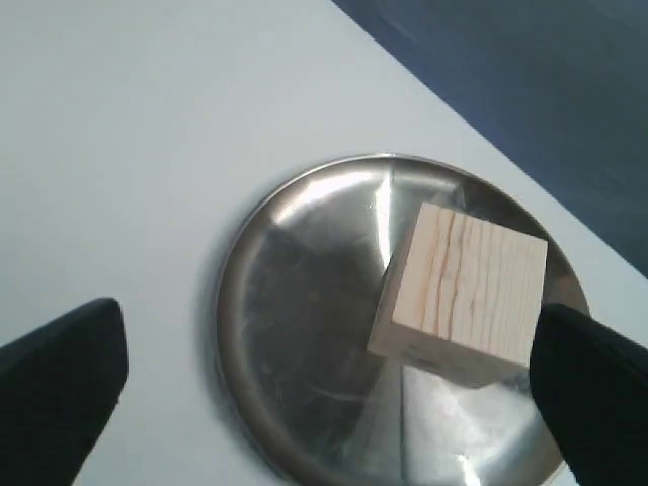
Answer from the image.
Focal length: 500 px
[request] What's the distance from my viewpoint to the spot at 315,452 (m)? Round it.
[reply] 0.31
[request] Determine whether the spot at 399,150 is positioned at a distance of less than 0.9 meters from the camera. (Y/N)
[reply] Y
[request] Range to the spot at 70,257 (m)? Round it.
[reply] 0.35
[request] distance camera the spot at 338,218
Answer in m. Round it.
[reply] 0.38
[request] At what distance from the camera does the spot at 572,181 appear (m)? Round it.
[reply] 0.88
